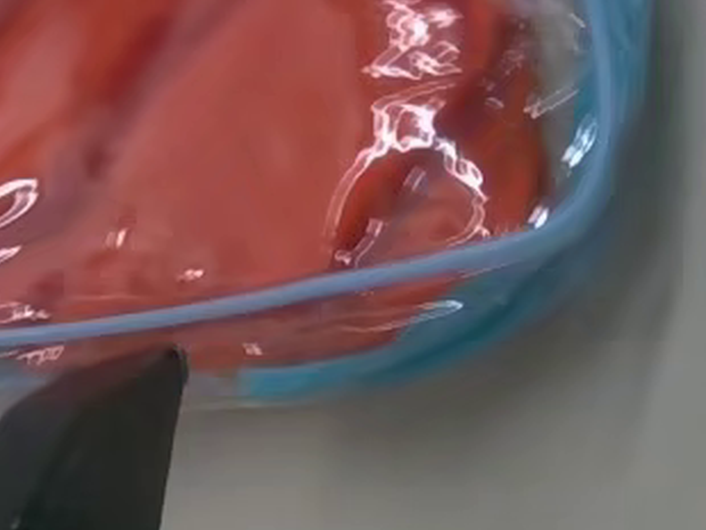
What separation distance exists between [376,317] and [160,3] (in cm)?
9.2

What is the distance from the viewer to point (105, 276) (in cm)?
18.1

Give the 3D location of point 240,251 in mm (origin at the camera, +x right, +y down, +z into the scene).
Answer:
(-22, -2, 175)

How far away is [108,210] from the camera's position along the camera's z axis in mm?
188

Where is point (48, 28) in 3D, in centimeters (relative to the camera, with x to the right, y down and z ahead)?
(-7.0, -5.4, 21.0)

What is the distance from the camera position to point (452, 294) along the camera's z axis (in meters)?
0.167

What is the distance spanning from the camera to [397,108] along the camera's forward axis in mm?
179

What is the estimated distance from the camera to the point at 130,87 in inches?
7.84

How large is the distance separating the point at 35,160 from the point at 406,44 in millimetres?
83

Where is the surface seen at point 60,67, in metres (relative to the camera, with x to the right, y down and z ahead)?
(-0.066, -0.044, 0.205)

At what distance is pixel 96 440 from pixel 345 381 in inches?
4.22

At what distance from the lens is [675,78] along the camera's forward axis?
0.199 meters

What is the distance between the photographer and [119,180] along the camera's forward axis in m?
0.190

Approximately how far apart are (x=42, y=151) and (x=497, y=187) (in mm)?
98

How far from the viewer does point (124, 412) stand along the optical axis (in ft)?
0.270

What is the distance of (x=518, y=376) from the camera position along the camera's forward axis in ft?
0.609
